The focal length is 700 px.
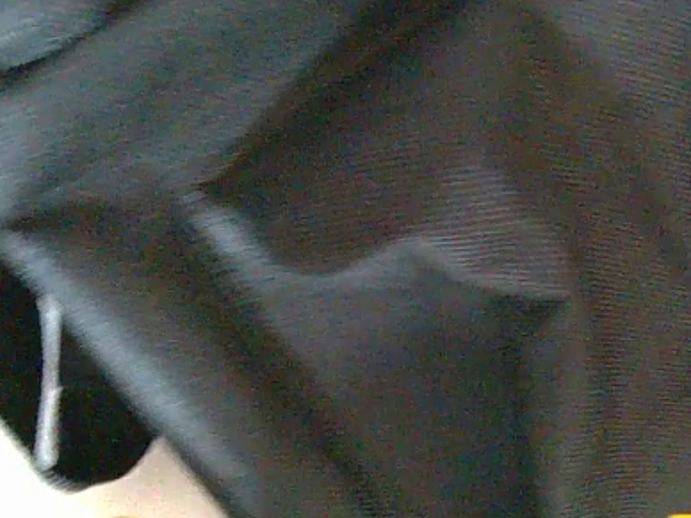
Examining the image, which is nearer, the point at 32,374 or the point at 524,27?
the point at 524,27

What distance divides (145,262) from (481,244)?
0.199ft

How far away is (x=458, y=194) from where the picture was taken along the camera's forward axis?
0.386 ft

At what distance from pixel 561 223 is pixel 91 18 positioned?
0.086 meters

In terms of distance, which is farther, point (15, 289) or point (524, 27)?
point (15, 289)

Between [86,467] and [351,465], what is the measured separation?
0.060 metres

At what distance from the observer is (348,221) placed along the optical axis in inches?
4.87

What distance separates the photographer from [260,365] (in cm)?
13.8

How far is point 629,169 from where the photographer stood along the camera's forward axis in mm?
137

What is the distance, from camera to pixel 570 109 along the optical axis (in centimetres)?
12.9

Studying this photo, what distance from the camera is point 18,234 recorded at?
0.408 ft

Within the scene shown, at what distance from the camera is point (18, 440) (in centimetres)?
15.3

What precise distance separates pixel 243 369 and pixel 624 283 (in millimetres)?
79

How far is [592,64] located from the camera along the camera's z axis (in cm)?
12.7

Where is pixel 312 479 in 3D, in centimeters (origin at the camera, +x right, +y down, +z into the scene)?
(-0.7, 4.5, 14.2)

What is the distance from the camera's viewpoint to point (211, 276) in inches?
5.28

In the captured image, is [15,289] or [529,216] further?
[15,289]

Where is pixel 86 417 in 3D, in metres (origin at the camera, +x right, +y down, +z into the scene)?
(-0.060, 0.037, 0.165)

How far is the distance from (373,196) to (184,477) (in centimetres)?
10.1

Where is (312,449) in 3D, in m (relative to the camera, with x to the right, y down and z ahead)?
(-0.007, 0.039, 0.142)

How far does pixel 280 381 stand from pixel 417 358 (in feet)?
0.091
